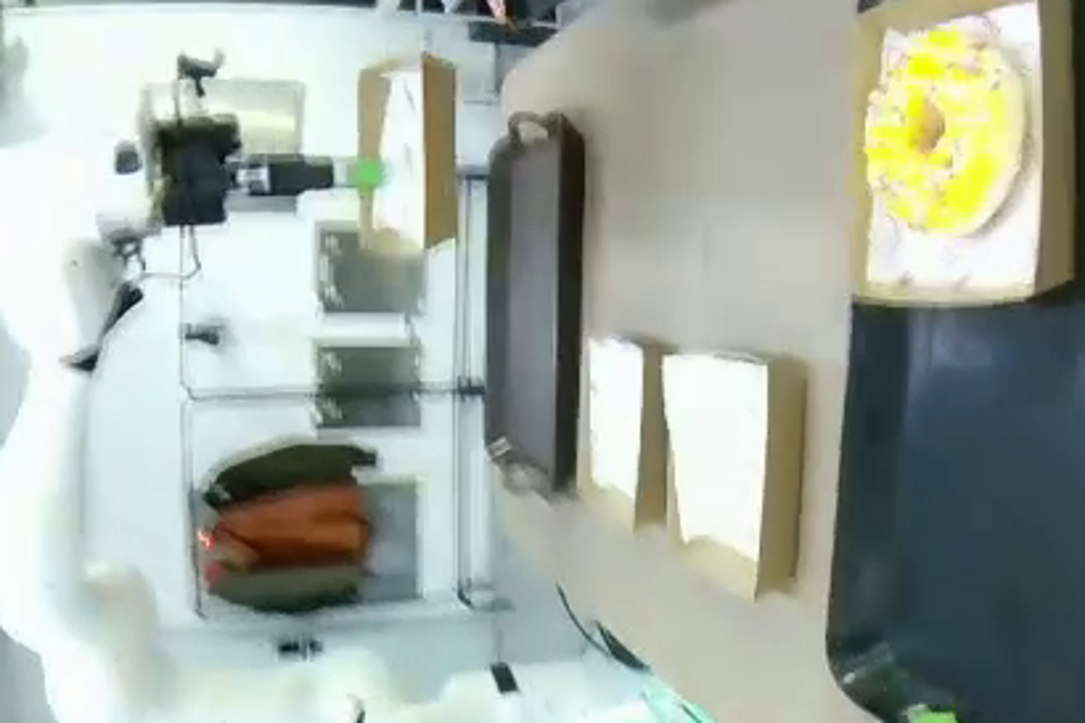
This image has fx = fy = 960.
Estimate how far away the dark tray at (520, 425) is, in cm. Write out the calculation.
Actual span ≈ 41.4 cm
Edge pixels: (532, 488), (536, 117)
Span in pixels = √((536 − 532)² + (488 − 117)²) = 371 px
Distance from the camera = focal length × actual span / span in pixels = 960 × 41.4 / 371 = 107.1 cm
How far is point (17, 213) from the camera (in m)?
0.654
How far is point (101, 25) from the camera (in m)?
3.714
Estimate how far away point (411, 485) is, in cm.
459.5
